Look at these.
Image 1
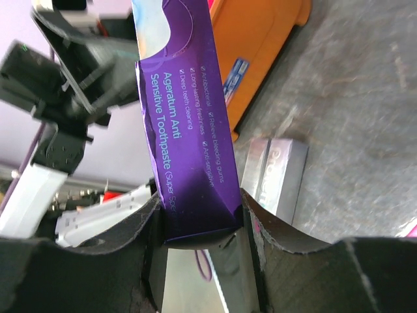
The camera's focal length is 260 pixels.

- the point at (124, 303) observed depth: 0.063 metres.
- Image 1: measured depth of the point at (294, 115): 0.428 metres.
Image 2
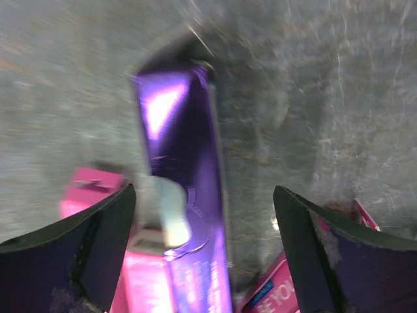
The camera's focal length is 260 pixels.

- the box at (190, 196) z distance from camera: 0.141 metres.
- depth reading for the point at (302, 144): 0.168 metres.
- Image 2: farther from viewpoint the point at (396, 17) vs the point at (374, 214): The point at (374, 214).
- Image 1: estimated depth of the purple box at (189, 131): 0.114 metres.
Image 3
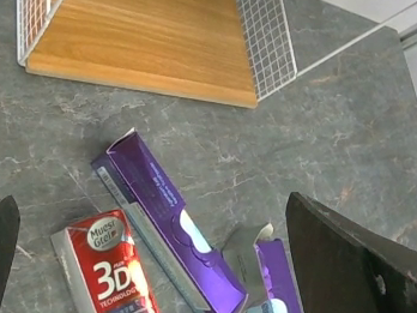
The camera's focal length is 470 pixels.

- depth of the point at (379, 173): 0.734 metres.
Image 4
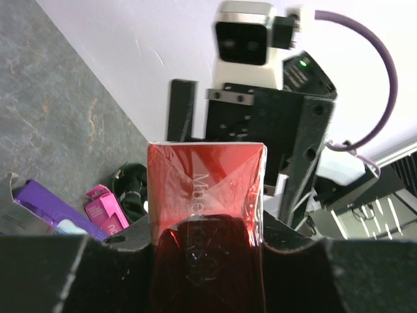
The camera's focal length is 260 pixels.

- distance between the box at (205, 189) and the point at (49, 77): 0.560 metres.
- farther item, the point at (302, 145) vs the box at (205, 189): The point at (302, 145).
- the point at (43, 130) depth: 0.423 metres.
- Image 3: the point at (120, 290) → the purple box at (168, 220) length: 0.075 metres.
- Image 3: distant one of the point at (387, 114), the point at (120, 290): The point at (387, 114).
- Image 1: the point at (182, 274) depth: 0.647 metres.
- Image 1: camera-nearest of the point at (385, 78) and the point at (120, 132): The point at (385, 78).
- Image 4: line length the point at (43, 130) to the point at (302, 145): 0.423 metres.
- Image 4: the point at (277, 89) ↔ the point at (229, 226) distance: 0.162 metres.
